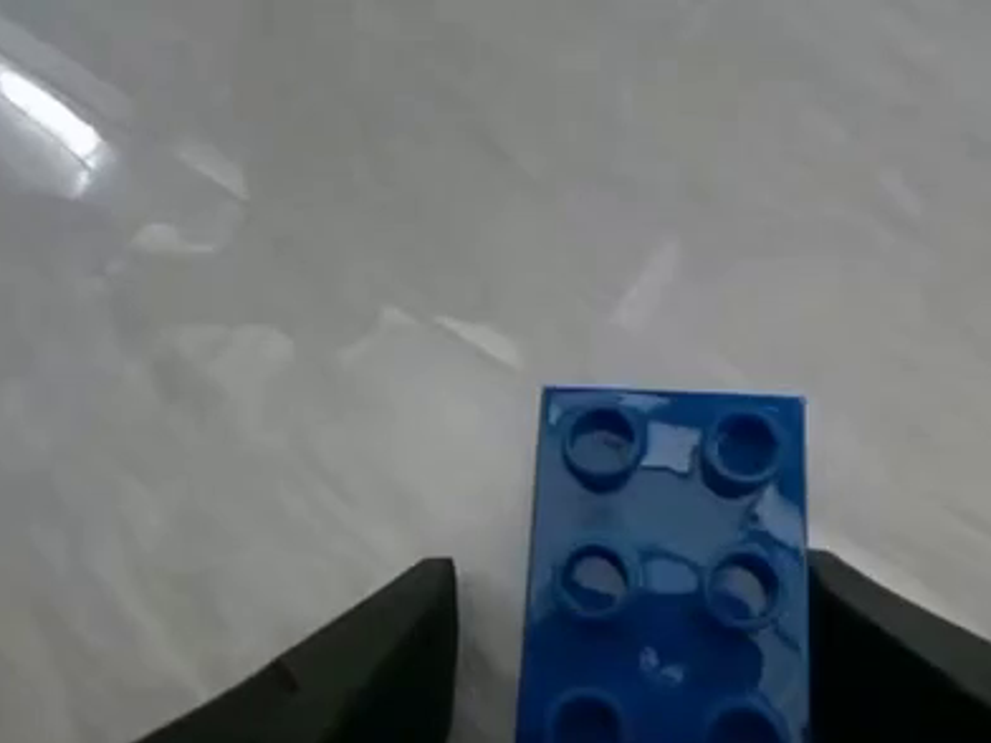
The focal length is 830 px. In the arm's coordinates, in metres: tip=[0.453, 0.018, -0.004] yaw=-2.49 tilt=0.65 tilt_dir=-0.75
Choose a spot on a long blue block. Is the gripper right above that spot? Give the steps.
Long blue block: pixel (663, 630)
Where the gripper would land: (636, 596)
Error right in the picture ≈ 0.004 m
Error up in the picture ≈ -0.007 m
Picture right, in the arm's axes = (cos(yaw), sin(yaw)) = (cos(-2.49), sin(-2.49)) = (-0.795, -0.606)
Picture up, in the arm's axes = (-sin(yaw), cos(yaw)) = (0.606, -0.795)
Move = error right × picture right + error up × picture up = 0.004 × (-0.795, -0.606) + (-0.007) × (0.606, -0.795) = (-0.007, 0.003) m
Target = tip + move = (0.453, 0.018) + (-0.007, 0.003) = (0.446, 0.021) m
Distance to move = √((-0.007)² + 0.003²) = 0.008 m
Lined up (within 0.02 m)? 0.008 < 0.02, so yes
